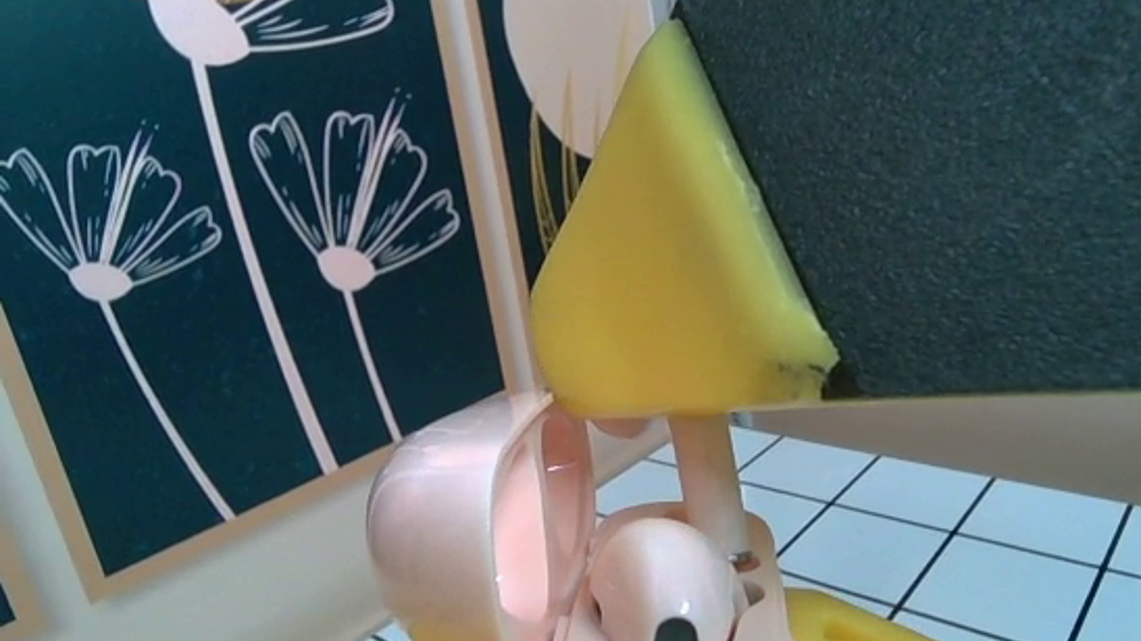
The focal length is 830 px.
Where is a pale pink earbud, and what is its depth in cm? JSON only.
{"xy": [669, 592], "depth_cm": 6.4}
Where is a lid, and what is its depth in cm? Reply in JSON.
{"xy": [484, 513], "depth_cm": 6.6}
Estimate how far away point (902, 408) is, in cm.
77.9
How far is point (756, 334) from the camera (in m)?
0.064
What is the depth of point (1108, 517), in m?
0.597
